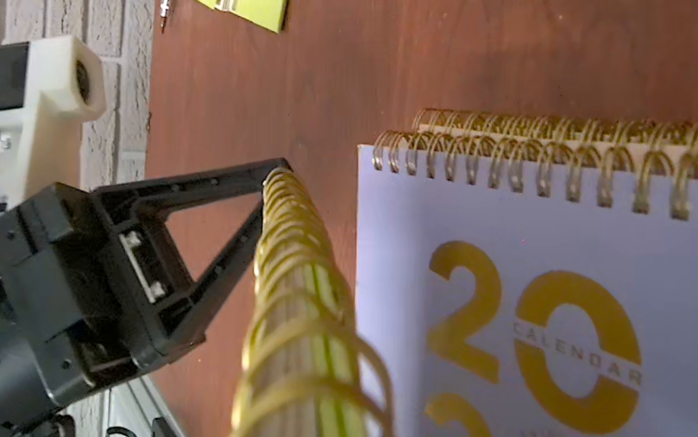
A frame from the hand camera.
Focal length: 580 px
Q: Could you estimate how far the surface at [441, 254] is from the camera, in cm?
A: about 19.0 cm
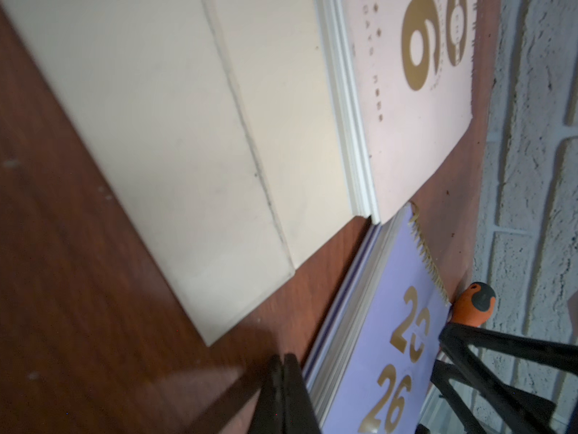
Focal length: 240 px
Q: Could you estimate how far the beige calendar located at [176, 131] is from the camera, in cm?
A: about 5.9 cm
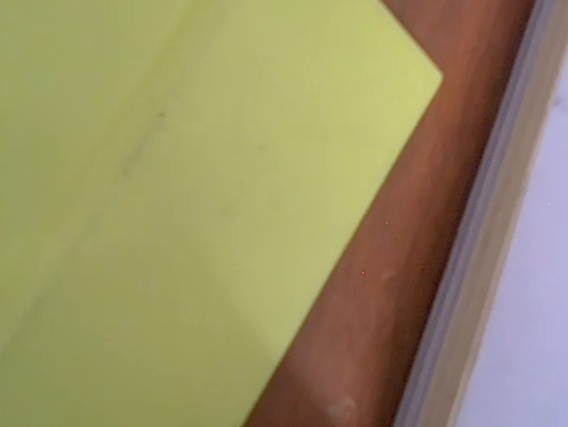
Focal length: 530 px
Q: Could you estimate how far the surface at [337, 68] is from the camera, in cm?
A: about 8.2 cm
